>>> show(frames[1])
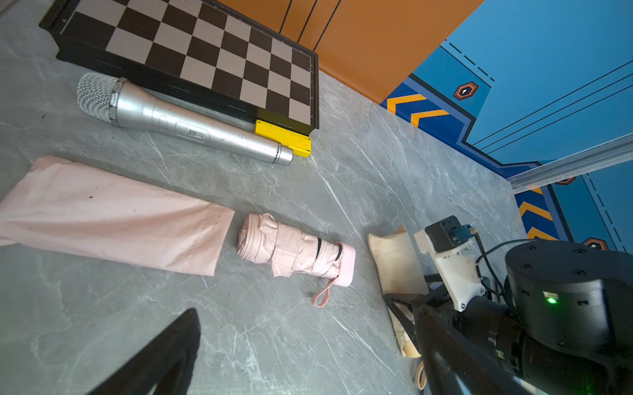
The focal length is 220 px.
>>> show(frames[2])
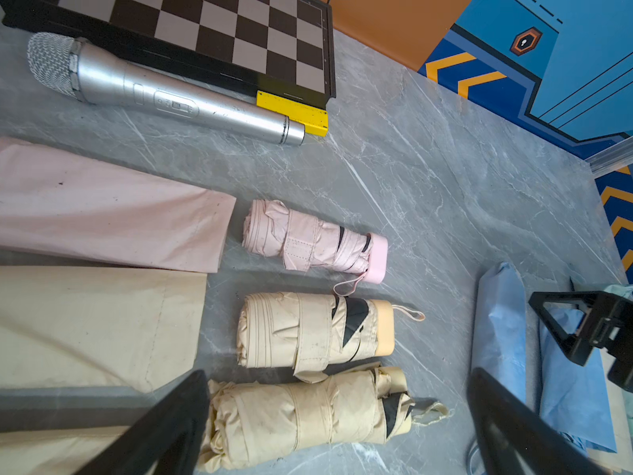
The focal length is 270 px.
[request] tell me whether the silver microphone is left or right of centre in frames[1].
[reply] Left
